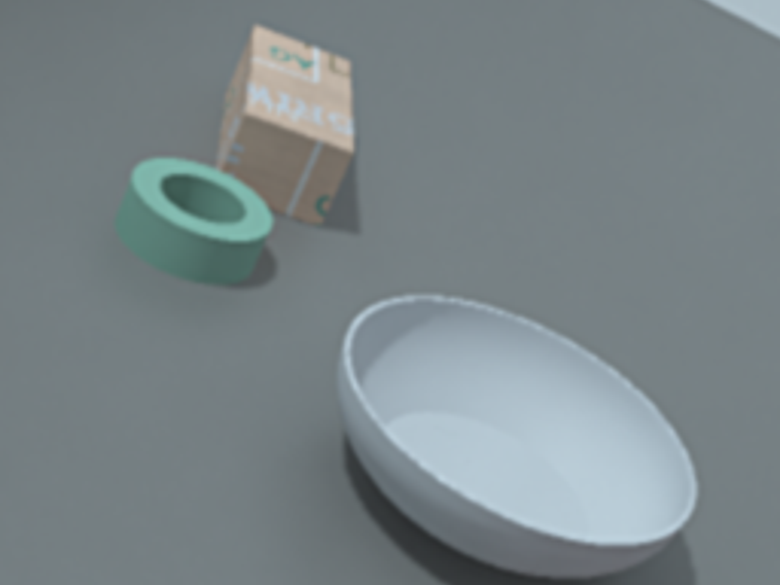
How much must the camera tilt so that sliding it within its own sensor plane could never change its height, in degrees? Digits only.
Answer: 63
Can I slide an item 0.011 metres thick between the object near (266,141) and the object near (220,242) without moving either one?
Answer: Yes
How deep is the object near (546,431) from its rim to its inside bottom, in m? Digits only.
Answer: 0.031
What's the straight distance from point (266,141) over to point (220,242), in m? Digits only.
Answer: 0.072
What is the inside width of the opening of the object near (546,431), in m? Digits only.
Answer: 0.118
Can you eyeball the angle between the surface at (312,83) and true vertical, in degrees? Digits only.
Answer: 90
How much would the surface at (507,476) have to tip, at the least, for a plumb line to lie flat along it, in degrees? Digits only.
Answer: 90
